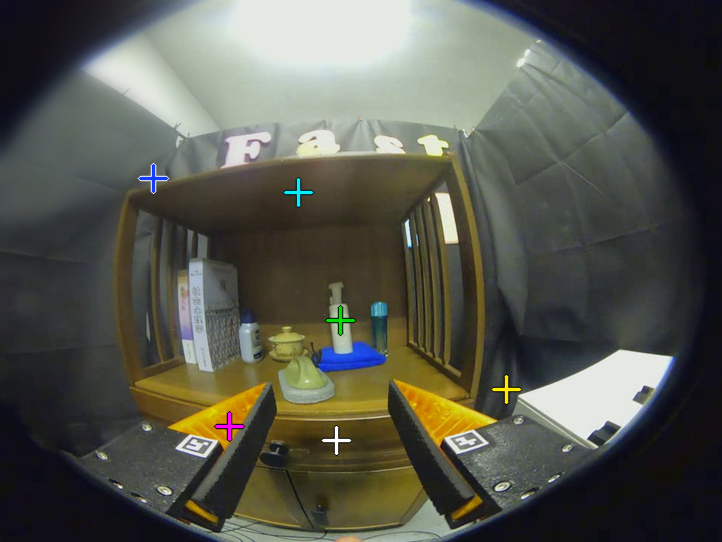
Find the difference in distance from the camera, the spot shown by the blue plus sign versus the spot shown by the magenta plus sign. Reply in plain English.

The spot shown by the blue plus sign sits deeper in the scene than the spot shown by the magenta plus sign, by 744 millimeters.

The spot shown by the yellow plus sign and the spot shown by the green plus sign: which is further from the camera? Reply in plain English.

When the spot shown by the yellow plus sign and the spot shown by the green plus sign are compared by camera distance, the farther is the spot shown by the yellow plus sign.

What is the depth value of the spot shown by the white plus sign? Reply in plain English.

In this image, the depth of the spot shown by the white plus sign is roughly 249 millimeters.

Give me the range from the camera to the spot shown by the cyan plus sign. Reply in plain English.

The estimated depth of the spot shown by the cyan plus sign from the camera is 404 millimeters.

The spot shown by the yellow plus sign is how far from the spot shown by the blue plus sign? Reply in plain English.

Going straight from the spot shown by the blue plus sign to the spot shown by the yellow plus sign covers 2083 millimeters.

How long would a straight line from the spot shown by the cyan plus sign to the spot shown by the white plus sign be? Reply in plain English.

The 3D distance between the spot shown by the cyan plus sign and the spot shown by the white plus sign comes to 451 millimeters.

